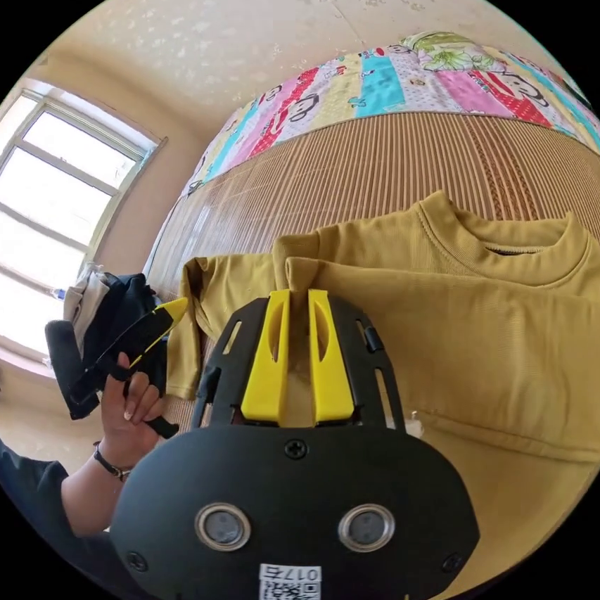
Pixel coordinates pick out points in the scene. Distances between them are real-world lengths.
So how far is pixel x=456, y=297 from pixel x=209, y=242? Approx. 45.0 cm.
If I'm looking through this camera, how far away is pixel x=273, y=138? Approx. 41.9 cm.
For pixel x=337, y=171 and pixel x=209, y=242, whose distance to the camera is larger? Pixel x=209, y=242.
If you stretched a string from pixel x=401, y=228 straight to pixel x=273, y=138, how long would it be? Approx. 46.6 cm.
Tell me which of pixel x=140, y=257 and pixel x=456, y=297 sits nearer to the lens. Pixel x=456, y=297.
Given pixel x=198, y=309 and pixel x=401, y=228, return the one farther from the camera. Pixel x=198, y=309.
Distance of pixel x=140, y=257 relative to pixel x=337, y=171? Approx. 126.9 cm.
